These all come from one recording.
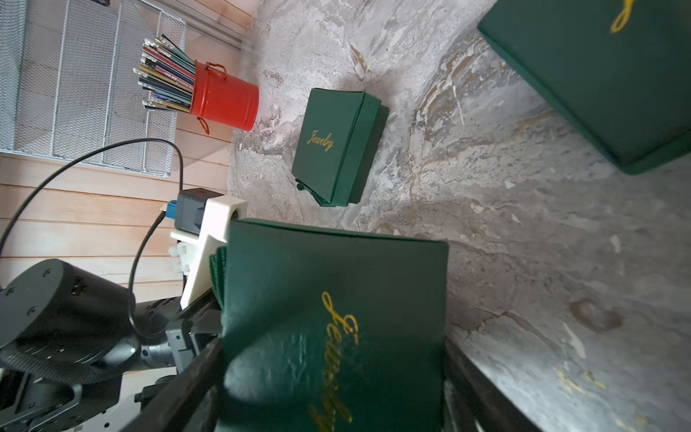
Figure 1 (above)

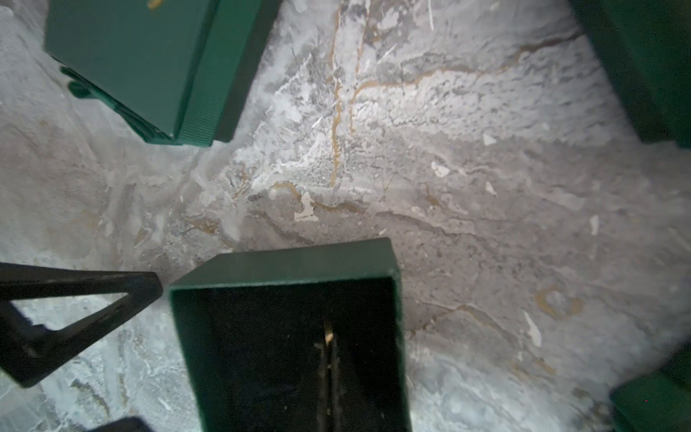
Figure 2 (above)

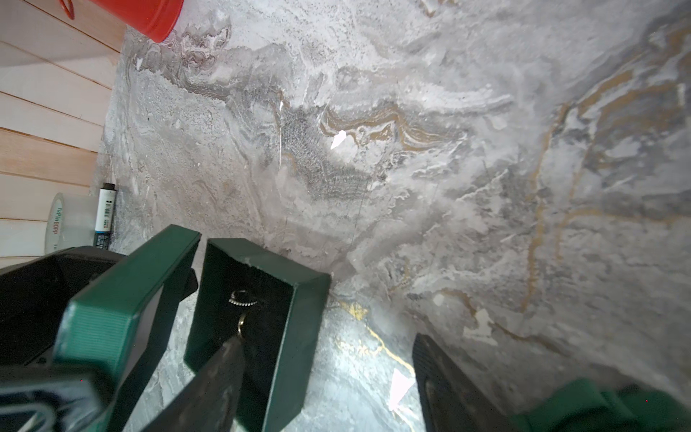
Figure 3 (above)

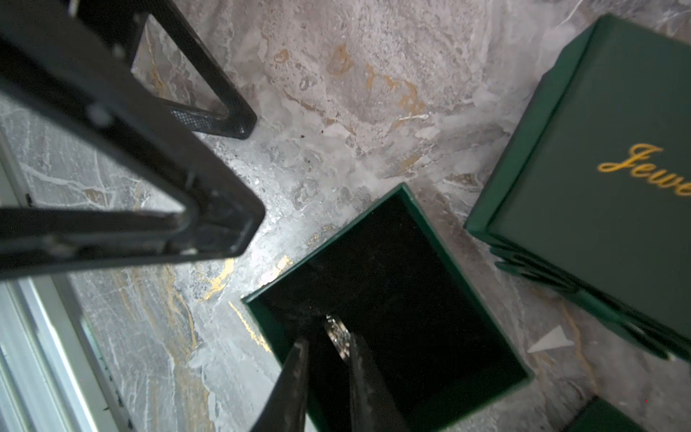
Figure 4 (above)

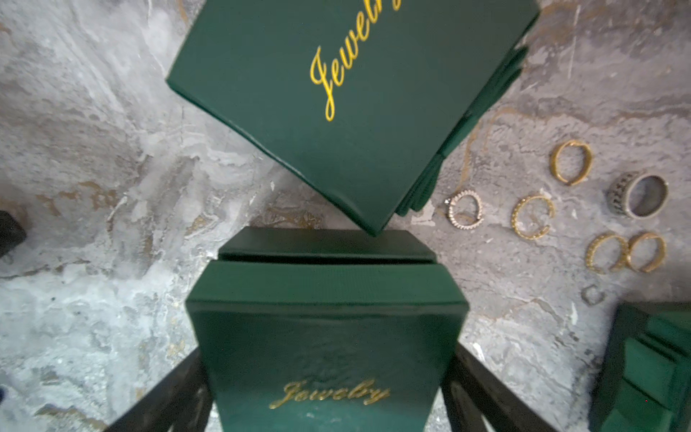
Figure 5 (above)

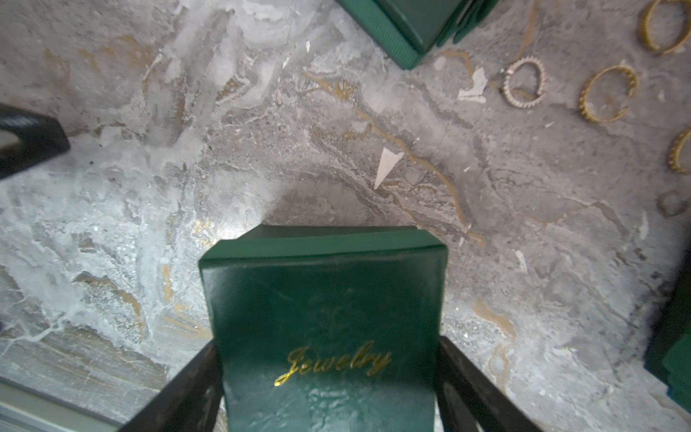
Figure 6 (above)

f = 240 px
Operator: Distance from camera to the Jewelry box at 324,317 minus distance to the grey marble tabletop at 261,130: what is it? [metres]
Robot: -0.034 m
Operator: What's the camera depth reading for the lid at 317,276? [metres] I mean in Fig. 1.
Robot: 0.084 m
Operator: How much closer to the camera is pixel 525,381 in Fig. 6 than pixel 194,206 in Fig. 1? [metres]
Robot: 0.040 m
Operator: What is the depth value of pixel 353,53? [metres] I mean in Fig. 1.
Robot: 0.251 m
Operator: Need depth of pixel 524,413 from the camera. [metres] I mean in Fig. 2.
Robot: 0.099 m
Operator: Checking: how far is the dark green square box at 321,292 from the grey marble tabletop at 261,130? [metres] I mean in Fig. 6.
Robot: 0.079 m
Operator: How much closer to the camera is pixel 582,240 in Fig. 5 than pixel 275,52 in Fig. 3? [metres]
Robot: 0.068 m
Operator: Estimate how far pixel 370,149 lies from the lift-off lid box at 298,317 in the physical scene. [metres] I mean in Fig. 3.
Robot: 0.095 m
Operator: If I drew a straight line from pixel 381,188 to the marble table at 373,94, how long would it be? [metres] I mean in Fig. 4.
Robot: 0.047 m
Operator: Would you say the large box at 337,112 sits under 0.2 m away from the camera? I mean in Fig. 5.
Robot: yes
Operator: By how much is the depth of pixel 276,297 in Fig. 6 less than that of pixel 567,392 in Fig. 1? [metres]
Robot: 0.024 m
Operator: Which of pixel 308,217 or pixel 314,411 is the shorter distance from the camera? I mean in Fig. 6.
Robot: pixel 314,411
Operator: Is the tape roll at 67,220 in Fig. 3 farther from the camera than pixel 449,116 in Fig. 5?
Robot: yes
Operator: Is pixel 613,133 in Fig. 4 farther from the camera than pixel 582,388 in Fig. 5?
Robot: no
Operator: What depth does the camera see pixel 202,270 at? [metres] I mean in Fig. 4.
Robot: 0.138 m
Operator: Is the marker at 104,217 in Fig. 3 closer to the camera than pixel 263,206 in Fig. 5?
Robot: no
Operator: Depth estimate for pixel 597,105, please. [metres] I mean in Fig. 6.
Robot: 0.106 m
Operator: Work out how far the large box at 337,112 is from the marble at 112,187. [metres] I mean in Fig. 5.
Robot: 0.114 m
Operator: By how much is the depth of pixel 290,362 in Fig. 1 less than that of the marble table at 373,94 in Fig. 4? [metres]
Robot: 0.045 m
